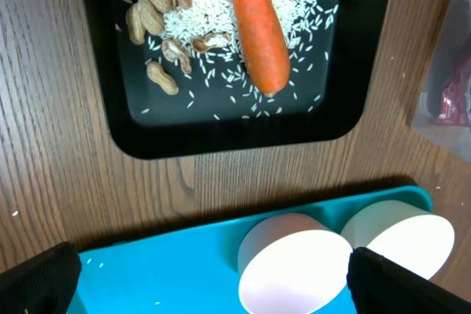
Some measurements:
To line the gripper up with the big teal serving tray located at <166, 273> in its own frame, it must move 6.7 inches down.
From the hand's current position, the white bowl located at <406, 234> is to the right.
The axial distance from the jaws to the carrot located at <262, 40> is 5.2 inches.
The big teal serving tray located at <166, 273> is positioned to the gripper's left.
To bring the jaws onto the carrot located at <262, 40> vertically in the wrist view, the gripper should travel 2.4 inches up.
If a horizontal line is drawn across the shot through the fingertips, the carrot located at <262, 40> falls above it.
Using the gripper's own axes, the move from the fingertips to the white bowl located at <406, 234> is 7.6 inches right, 4.7 inches down and 5.8 inches forward.
